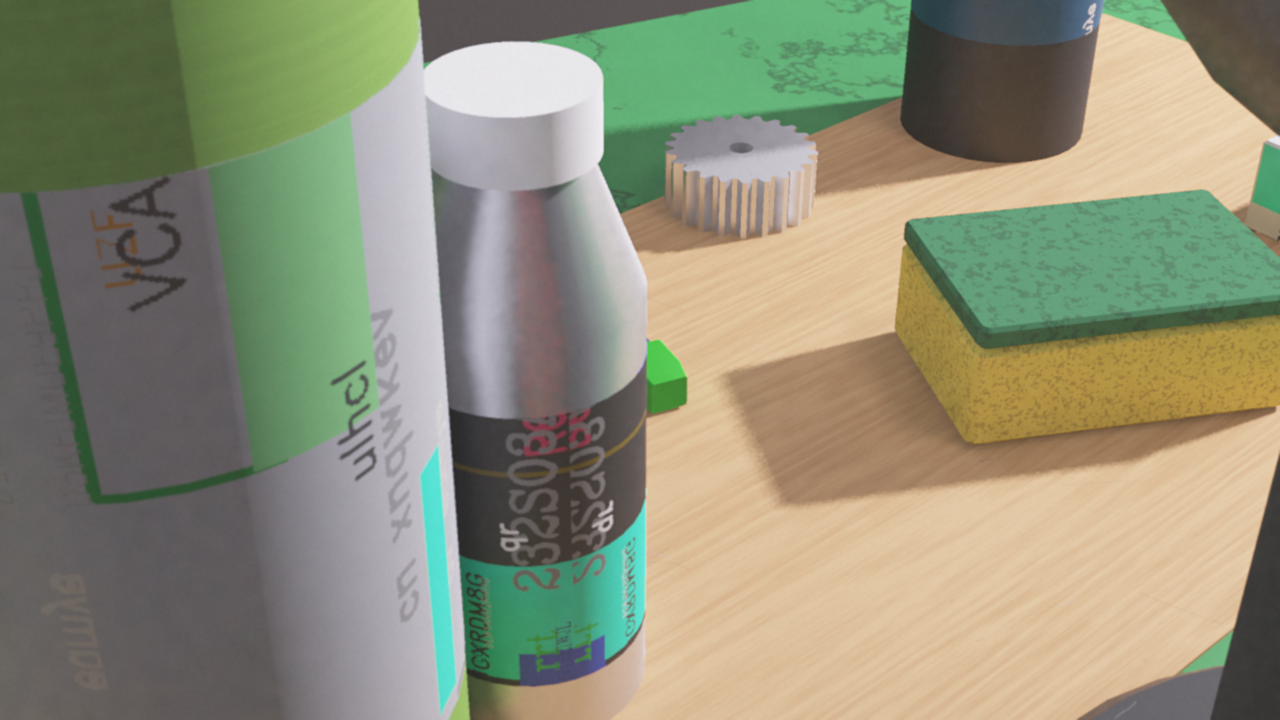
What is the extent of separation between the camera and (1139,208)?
0.445 metres

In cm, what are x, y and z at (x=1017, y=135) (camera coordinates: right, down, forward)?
(11.9, -7.1, 53.8)

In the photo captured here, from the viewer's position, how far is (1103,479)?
1.328 feet

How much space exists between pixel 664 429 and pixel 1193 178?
21.5cm

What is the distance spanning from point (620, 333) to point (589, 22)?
57.9 centimetres

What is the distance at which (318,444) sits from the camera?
0.748 feet

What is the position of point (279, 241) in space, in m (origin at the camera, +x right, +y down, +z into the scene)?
(-0.044, -0.015, 0.209)

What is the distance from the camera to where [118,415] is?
0.211 metres

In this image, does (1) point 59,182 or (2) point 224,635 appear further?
(2) point 224,635

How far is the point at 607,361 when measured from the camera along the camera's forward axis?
292 millimetres

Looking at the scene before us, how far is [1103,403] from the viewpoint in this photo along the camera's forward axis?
41.5 cm

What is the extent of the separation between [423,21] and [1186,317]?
1.594ft

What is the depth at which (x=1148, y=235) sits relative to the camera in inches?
17.05

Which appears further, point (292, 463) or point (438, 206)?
point (438, 206)

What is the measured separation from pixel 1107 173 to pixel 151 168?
15.73 inches

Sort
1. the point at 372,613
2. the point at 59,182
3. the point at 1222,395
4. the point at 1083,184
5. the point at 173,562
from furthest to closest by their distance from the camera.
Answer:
the point at 1083,184 → the point at 1222,395 → the point at 372,613 → the point at 173,562 → the point at 59,182

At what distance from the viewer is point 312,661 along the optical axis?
0.245 metres

